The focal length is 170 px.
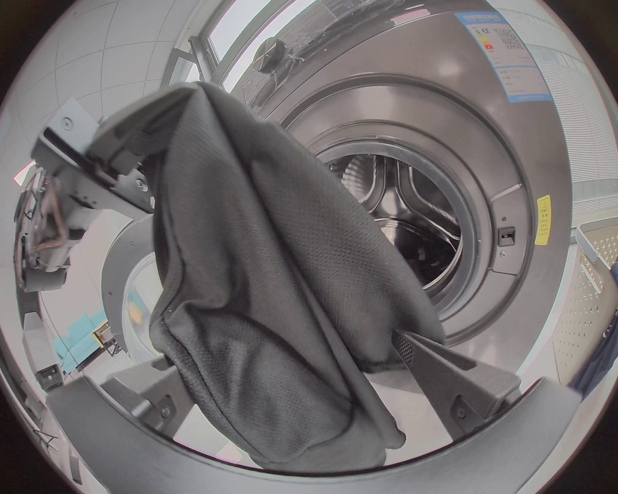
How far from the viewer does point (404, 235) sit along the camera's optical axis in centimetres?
46.9

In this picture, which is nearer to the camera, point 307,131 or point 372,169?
point 307,131

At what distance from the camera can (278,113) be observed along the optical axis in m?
0.201

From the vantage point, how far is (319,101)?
16.8cm

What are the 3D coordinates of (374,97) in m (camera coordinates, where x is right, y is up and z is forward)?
(0.070, 0.161, 0.135)

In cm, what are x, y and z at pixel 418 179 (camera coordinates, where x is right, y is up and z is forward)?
(28.4, 17.5, 36.8)

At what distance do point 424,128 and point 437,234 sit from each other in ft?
1.240

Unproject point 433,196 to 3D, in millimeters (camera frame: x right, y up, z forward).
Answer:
(324, 130, 368)

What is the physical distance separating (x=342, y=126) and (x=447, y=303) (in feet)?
0.902

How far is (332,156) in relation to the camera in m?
0.199

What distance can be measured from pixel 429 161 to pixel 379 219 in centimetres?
35.4

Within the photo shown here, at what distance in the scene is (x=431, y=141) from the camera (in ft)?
0.426

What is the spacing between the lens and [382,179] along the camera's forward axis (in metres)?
0.416

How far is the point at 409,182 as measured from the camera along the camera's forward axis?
380mm

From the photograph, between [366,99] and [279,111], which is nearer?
[366,99]

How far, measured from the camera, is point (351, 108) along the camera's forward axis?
15.7 centimetres

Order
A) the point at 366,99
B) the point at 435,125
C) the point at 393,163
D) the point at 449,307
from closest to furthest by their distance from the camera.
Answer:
the point at 435,125 → the point at 366,99 → the point at 449,307 → the point at 393,163

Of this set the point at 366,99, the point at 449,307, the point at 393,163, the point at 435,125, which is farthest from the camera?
the point at 393,163

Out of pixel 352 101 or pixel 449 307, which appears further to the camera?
pixel 449 307

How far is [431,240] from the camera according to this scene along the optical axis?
423 millimetres

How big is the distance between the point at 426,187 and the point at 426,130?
0.305m

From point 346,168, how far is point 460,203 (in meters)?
0.391
